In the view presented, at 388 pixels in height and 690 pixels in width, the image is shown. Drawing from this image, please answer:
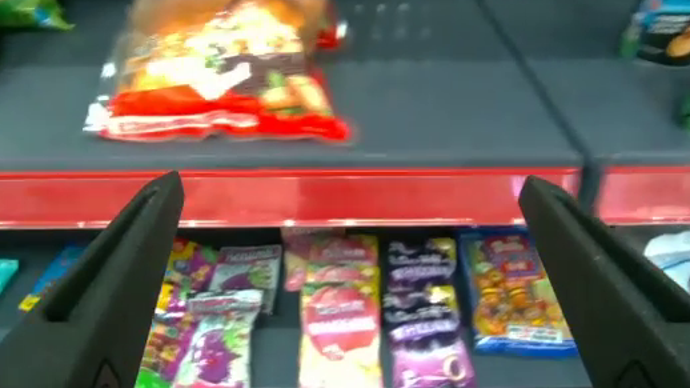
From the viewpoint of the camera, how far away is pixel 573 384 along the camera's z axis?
2.032ft

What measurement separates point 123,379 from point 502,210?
0.273 meters

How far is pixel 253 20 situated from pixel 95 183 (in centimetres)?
15.2

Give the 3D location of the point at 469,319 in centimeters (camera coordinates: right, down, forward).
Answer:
(18.6, 19.0, 67.3)

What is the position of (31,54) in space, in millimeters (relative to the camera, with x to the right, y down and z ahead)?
(-296, -132, 408)

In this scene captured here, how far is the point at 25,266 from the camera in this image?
0.717 meters

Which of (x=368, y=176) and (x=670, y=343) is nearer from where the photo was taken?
(x=670, y=343)

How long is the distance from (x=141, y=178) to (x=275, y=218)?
0.092 meters

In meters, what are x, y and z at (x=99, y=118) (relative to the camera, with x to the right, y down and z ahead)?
(-0.178, -0.054, 0.313)

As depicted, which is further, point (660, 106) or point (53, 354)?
point (660, 106)

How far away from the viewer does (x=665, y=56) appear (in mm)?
402

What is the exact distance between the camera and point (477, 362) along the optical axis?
0.630 m

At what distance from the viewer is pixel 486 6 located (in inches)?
19.63

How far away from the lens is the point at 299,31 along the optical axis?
30.5 centimetres

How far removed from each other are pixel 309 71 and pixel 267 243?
1.649ft

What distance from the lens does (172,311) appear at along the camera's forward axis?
65.2cm

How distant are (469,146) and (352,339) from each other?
1.313ft

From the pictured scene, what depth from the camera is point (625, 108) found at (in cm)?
35.5

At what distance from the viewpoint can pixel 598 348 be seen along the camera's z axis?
0.318 ft

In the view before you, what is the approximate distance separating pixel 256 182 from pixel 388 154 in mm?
91

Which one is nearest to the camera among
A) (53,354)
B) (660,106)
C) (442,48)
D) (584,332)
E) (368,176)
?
(53,354)

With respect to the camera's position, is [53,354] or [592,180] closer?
[53,354]

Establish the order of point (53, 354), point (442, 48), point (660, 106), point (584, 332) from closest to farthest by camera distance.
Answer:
point (53, 354) → point (584, 332) → point (660, 106) → point (442, 48)
